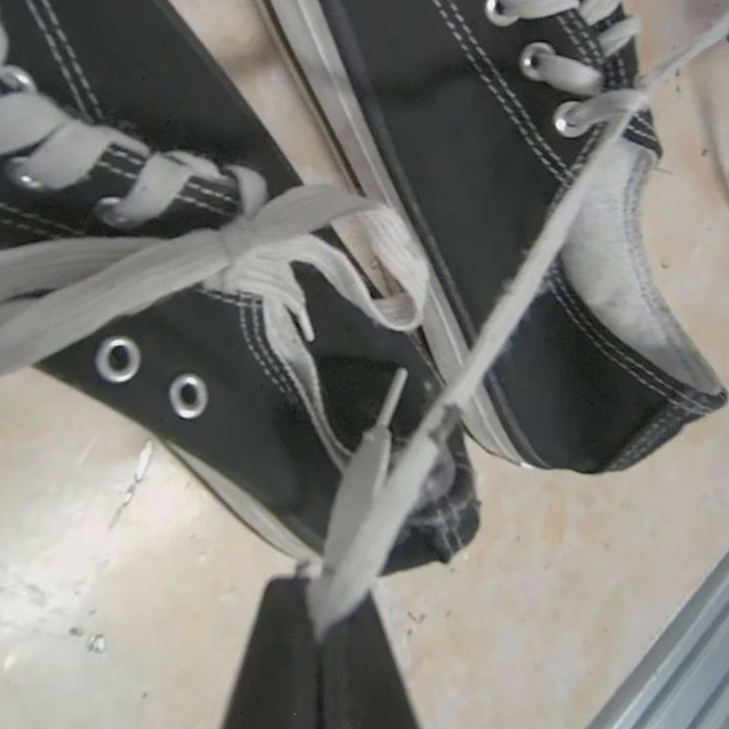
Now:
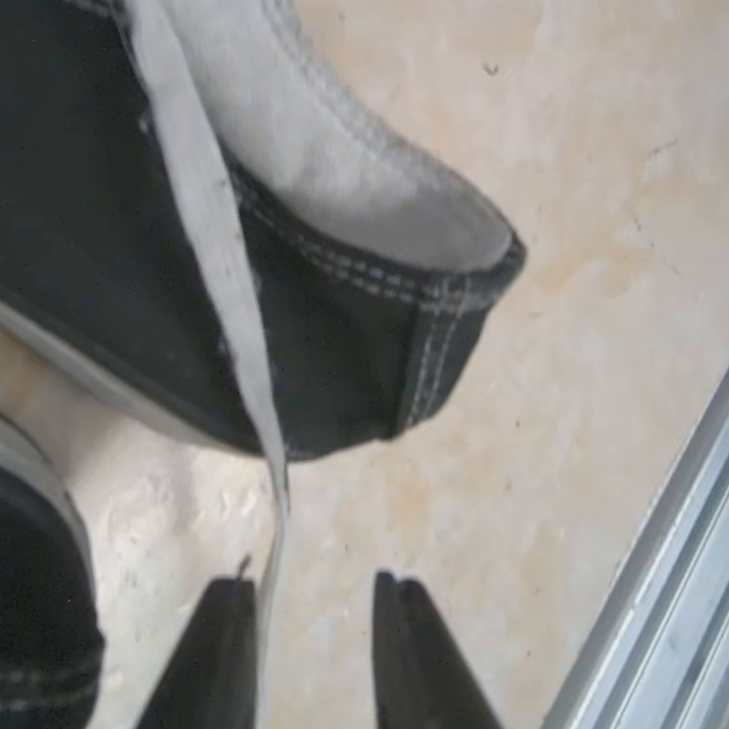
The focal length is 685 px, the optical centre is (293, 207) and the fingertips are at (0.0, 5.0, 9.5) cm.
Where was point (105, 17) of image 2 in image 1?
[559, 181]
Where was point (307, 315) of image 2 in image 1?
[577, 381]
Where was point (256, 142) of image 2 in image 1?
[588, 274]
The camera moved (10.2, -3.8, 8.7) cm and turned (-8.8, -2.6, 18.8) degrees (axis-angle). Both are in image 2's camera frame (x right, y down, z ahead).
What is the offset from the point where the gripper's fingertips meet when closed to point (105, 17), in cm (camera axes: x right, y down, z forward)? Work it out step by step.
Match in image 1: (559, 181)
Lens distortion: small
Without the rotation = (559, 181) rotated by (8.8, 2.6, -18.8) degrees = (562, -20)
Shift in x = 562 - 105 = 457 px
Pixels from centre = 562 - 293 = 269 px
Depth = (focal length × move right - pixels from centre × move ahead) / shift = (685 × 10.2 - 269 × 8.7) / 457 = (6987 - 2340.3) / 457 = 4646.7 / 457 = 10.2 cm
Right of the camera = (x - centre x) × depth / focal length = (105 - 293) × 10.2 / 685 = -2.8 cm
Down from the camera = (y - centre y) × depth / focal length = (17 - 207) × 10.2 / 685 = -2.8 cm
Offset = (right, down, depth) - fingertips = (-2.8, -2.8, 10.2) - (0.0, 5.0, 9.5) = (-2.8, -7.8, 0.7) cm
Between the fingers? no
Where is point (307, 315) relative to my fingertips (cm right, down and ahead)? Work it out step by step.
Match in image 1: (577, 381)
Lens distortion: small
Without the rotation = (577, 381) rotated by (8.8, 2.6, -18.8) degrees = (633, 171)
Shift in x = 633 - 307 = 326 px
Pixels from centre = 633 - 293 = 340 px
Depth = (focal length × move right - pixels from centre × move ahead) / shift = (685 × 10.2 - 340 × 8.7) / 326 = (6987 - 2958) / 326 = 4029 / 326 = 12.4 cm
Right of the camera ≈ 0.3 cm
Down from the camera ≈ 1.8 cm
Offset = (right, down, depth) - fingertips = (0.3, 1.8, 12.4) - (0.0, 5.0, 9.5) = (0.3, -3.2, 2.9) cm
Between the fingers? no
